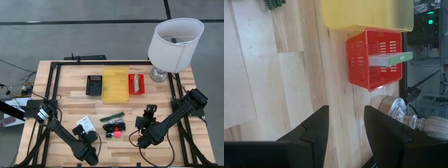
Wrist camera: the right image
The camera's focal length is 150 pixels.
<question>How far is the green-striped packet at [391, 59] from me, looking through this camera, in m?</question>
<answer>0.266 metres</answer>
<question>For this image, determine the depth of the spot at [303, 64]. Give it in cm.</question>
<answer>24.1 centimetres</answer>
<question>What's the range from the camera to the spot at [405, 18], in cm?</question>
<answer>39.5 centimetres</answer>
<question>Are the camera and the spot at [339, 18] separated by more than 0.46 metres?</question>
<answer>no</answer>
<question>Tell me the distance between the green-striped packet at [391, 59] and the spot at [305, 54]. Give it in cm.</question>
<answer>14.6 centimetres</answer>
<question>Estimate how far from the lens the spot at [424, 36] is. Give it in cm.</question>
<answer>251.5 centimetres</answer>
